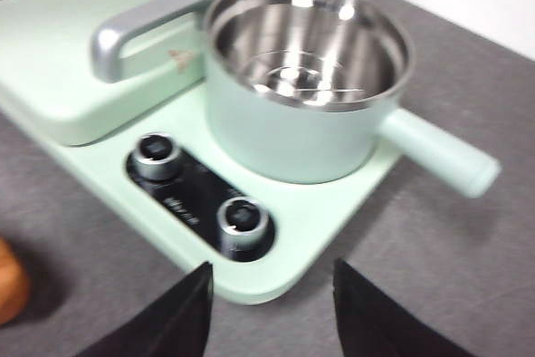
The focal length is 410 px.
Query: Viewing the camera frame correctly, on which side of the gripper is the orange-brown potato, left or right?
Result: left
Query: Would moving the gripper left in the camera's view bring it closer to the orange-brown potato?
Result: yes
